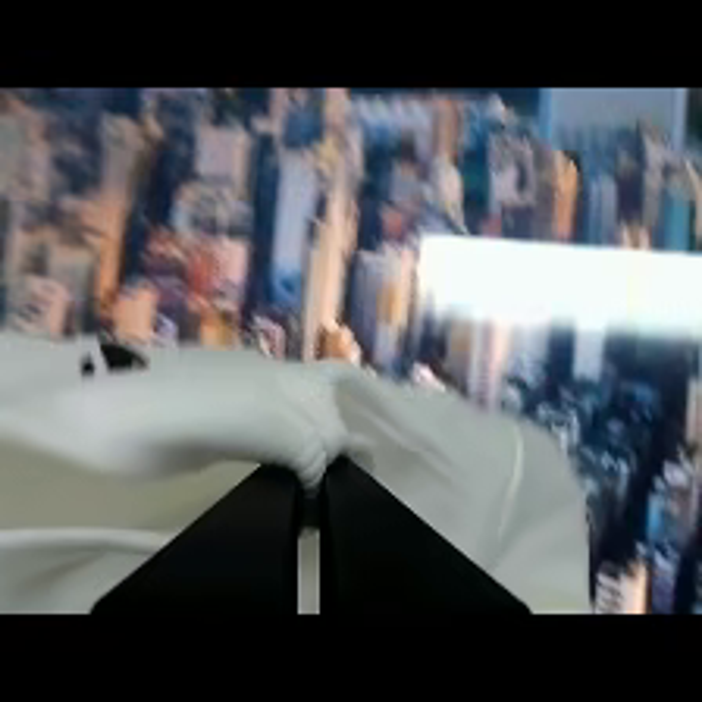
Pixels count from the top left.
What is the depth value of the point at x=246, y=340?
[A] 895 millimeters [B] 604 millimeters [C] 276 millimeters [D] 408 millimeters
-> [B] 604 millimeters
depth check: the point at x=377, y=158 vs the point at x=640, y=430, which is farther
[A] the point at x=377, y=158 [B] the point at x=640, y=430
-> [A] the point at x=377, y=158
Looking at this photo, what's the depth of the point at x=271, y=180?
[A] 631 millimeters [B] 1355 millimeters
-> [A] 631 millimeters
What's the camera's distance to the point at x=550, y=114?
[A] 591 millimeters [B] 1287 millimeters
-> [A] 591 millimeters
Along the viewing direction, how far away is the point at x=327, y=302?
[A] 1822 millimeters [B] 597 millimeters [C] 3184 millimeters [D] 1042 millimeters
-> [B] 597 millimeters
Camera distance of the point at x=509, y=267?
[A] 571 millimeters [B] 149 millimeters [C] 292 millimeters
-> [A] 571 millimeters
